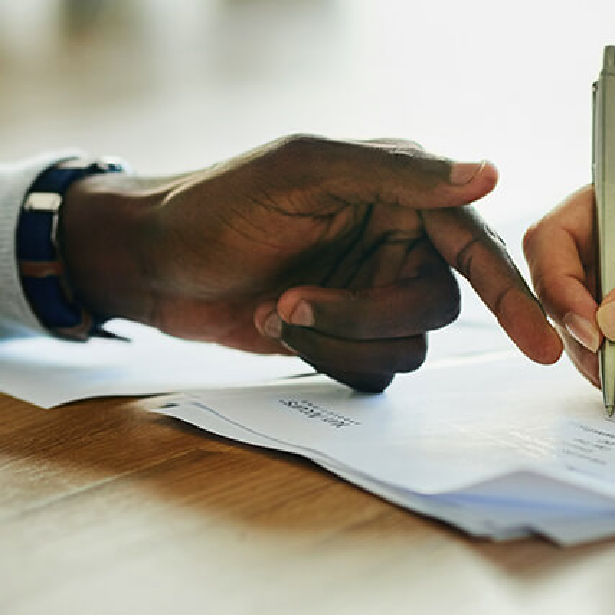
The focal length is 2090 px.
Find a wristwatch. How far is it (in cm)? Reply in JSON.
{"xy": [51, 251], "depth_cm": 90.5}
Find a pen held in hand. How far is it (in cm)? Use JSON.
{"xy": [609, 208], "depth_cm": 74.1}
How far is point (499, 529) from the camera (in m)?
0.667
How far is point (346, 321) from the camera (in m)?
0.801
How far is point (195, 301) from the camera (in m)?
0.881
